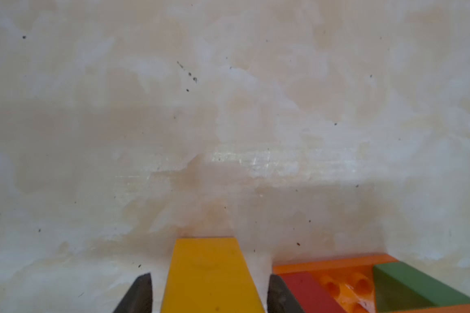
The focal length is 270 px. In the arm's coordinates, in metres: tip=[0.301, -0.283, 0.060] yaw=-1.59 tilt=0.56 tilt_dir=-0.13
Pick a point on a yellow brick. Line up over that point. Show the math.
Yellow brick: at (214, 306)
Going straight down, the gripper lands at: (209, 285)
Error right in the image ~ 0.000 m
Error up in the image ~ 0.001 m
Image right, in the arm's axes = (cos(yaw), sin(yaw)) = (cos(-1.59), sin(-1.59)) = (-0.019, -1.000)
Image up, in the arm's axes = (-sin(yaw), cos(yaw)) = (1.000, -0.019)
Move = error right * image right + error up * image up = 0.000 * (-0.019, -1.000) + 0.001 * (1.000, -0.019) = (0.001, 0.000) m
New position = tip + move = (0.301, -0.283) + (0.001, 0.000) = (0.302, -0.283) m
Distance to move = sqrt(0.001**2 + 0.000**2) = 0.001 m
Already lined up (within 0.02 m)? 0.001 < 0.02, so yes
